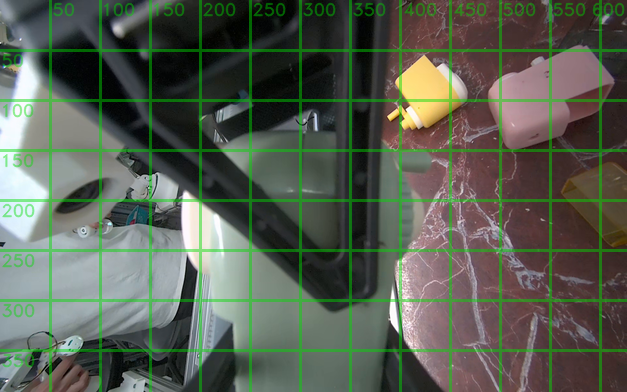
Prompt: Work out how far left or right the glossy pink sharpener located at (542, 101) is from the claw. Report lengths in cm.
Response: right by 23.5 centimeters

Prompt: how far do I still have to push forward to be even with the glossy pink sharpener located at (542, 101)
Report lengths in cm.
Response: 17.6 centimeters

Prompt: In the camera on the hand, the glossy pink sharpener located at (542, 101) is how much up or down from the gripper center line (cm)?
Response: up by 6.6 centimeters

